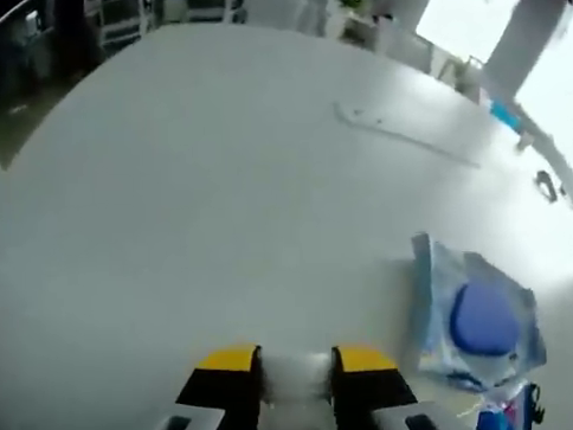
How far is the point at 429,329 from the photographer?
136 millimetres

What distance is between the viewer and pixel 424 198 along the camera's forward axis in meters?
0.255

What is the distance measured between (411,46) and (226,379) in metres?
1.687

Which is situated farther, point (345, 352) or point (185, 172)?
point (185, 172)

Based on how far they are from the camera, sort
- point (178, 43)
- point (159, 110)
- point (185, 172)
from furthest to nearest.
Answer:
point (178, 43), point (159, 110), point (185, 172)

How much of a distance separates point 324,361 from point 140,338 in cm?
11.1

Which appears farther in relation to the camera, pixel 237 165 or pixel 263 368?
pixel 237 165

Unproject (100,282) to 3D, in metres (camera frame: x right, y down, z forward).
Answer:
(-0.127, 0.042, 0.132)

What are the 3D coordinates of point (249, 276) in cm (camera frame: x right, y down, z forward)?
(-2.5, 4.0, 16.0)

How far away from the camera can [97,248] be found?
14.5 centimetres

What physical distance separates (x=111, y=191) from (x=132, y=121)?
111 millimetres

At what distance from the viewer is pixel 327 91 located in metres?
0.365

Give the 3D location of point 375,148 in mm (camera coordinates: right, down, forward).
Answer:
(109, -83, 288)

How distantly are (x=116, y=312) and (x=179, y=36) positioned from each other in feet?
2.170

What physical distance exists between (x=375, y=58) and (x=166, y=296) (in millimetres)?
849

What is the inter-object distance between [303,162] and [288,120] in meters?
0.077

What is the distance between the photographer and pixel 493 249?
238 millimetres

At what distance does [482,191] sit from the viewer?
31.5 cm

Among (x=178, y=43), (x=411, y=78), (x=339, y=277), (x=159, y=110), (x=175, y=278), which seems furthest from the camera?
(x=411, y=78)

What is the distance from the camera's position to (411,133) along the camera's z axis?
1.144ft

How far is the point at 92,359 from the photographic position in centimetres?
10.1

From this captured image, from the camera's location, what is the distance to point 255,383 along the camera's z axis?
75mm

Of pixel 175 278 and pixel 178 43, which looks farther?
pixel 178 43
